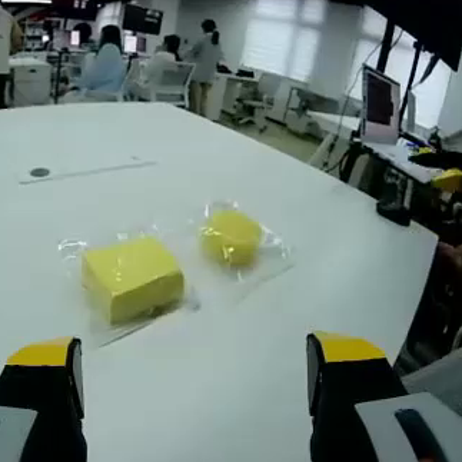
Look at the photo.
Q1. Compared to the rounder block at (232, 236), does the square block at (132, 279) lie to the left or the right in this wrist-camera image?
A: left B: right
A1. A

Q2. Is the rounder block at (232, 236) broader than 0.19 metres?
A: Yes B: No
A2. B

